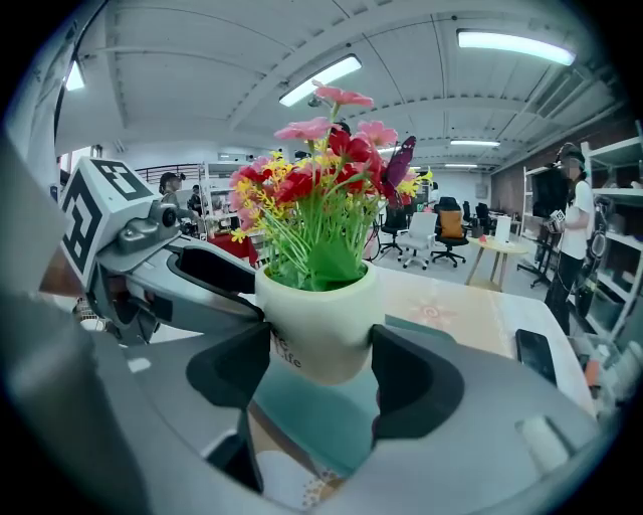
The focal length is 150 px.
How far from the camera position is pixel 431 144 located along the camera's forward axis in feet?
10.390

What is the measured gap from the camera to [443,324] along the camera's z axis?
0.229m

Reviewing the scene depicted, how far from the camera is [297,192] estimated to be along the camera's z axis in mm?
107

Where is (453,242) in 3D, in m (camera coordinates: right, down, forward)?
(2.107, -0.155, 2.010)

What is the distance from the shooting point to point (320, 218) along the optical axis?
0.311ft

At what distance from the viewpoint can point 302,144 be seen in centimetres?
353.1

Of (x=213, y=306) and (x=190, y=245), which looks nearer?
(x=213, y=306)

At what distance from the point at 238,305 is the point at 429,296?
15.59 inches

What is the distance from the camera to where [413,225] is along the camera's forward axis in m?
2.372

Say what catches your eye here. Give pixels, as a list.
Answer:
- tray [313,412]
- pot [316,322]

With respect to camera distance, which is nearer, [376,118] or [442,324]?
[442,324]

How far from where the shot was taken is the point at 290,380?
167mm

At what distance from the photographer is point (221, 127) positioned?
2170mm

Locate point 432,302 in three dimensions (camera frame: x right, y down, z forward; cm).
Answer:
(25.2, 11.4, 29.7)

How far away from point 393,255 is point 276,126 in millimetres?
3688

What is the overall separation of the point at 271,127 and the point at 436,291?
13.069 ft

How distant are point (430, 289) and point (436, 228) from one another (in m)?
2.606

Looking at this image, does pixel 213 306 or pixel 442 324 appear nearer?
pixel 213 306
